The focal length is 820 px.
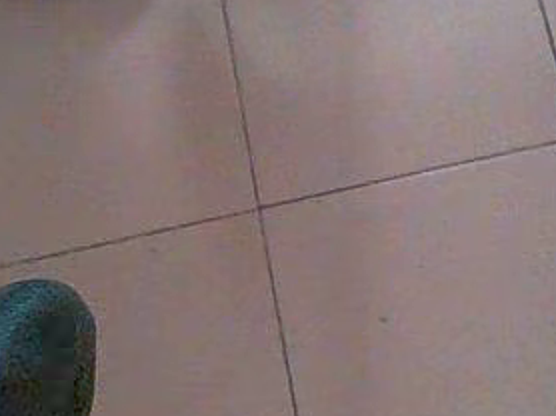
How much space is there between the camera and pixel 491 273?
69.7cm

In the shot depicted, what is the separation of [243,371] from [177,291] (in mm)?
99

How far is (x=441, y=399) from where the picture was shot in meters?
0.671

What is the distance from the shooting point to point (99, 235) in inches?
30.84

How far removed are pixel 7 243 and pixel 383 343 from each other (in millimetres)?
382

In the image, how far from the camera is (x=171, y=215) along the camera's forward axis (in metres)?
0.774

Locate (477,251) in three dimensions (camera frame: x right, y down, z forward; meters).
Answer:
(0.175, 0.038, 0.705)

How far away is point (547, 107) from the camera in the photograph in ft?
2.399

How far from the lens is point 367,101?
2.517ft

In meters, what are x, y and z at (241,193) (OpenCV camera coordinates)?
(-0.034, -0.013, 0.766)

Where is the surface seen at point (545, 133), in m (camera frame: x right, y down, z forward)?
(0.239, -0.066, 0.725)

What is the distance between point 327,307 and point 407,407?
4.44 inches

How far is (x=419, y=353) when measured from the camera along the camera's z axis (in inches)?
27.05

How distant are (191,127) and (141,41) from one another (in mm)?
111

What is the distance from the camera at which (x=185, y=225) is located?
767mm

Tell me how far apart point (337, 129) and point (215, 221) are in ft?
0.469

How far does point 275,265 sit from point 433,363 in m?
0.168

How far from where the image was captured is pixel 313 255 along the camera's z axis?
28.91 inches
